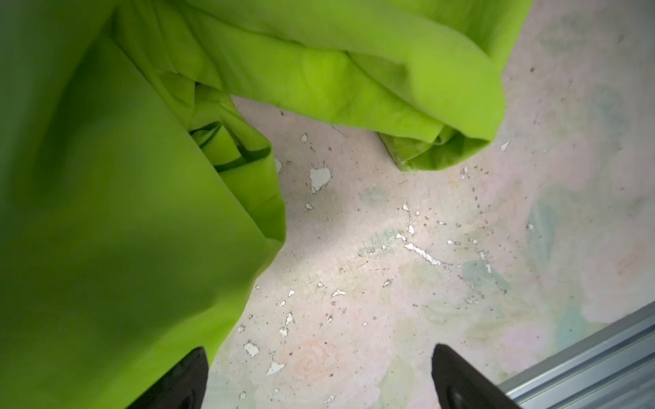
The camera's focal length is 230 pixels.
nearer to lens (the point at <380, 336> / the point at <180, 348>) - The point at <180, 348>.
the point at <557, 284> depth from viewpoint - 8 inches.
the point at <459, 246> camera depth - 7 inches.
distance camera to the point at <466, 103> - 4 inches.
the point at <276, 375> distance from lens - 7 inches.
the point at <466, 103>–the point at <380, 336> distance - 6 inches.
lens-to-point at <424, 207> distance - 6 inches.
